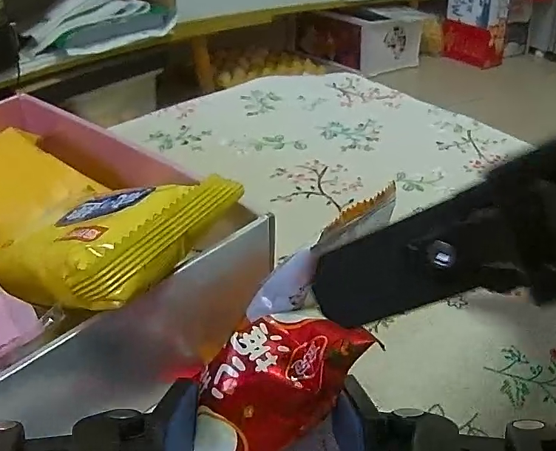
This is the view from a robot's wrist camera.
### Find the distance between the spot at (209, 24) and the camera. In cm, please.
It's about 107.9 centimetres away.

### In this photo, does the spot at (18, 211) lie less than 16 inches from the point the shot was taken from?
yes

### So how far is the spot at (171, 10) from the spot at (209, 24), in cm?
Around 9.8 centimetres.

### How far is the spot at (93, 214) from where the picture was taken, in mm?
Roughly 152 millimetres from the viewpoint.

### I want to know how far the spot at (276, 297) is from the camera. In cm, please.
15.1 centimetres, roughly.

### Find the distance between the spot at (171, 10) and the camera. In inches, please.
About 39.6 inches from the camera.

